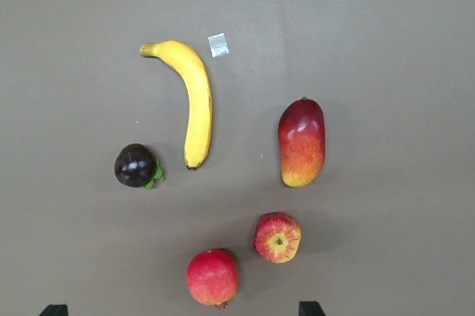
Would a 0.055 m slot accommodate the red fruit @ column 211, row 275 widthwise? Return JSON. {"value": false}
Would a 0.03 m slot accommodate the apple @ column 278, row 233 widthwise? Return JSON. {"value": false}
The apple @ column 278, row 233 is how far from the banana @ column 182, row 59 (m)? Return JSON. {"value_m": 0.271}
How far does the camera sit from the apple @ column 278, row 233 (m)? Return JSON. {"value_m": 0.531}
